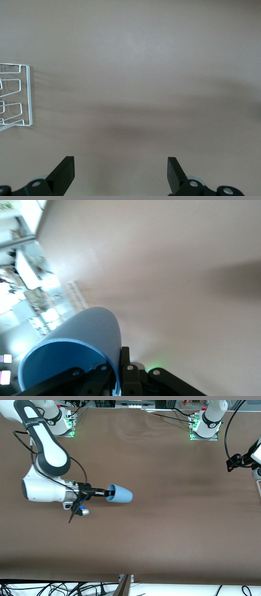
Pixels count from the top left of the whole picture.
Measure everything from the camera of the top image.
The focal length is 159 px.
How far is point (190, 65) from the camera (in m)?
0.543
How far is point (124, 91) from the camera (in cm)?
56.9
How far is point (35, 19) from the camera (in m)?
0.536
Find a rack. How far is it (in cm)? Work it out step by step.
Pixel: (18, 96)
Endpoints: (16, 64), (16, 125)
Size in pixels = 125 − 64 = 61 px
Actual size ≈ 23.1 cm
Depth = focal length × actual size / size in pixels = 159 × 23.1 / 61 = 60.2 cm
